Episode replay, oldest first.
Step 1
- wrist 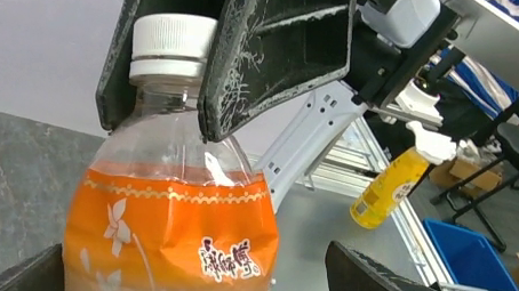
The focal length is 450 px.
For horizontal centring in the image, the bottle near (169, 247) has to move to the right.
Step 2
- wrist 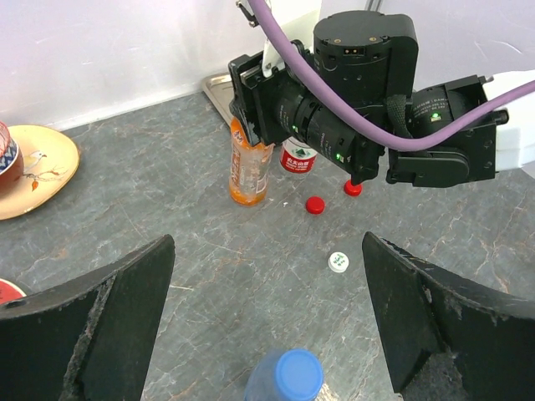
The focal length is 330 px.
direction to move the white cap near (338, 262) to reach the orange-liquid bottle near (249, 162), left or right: left
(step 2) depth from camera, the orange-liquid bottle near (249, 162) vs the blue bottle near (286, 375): farther
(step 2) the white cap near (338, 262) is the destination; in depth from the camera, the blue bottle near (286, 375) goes farther
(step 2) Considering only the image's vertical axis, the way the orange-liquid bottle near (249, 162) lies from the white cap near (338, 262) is up.
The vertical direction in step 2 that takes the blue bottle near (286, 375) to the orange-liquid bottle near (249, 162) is up.
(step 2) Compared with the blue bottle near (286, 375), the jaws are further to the left in the image.
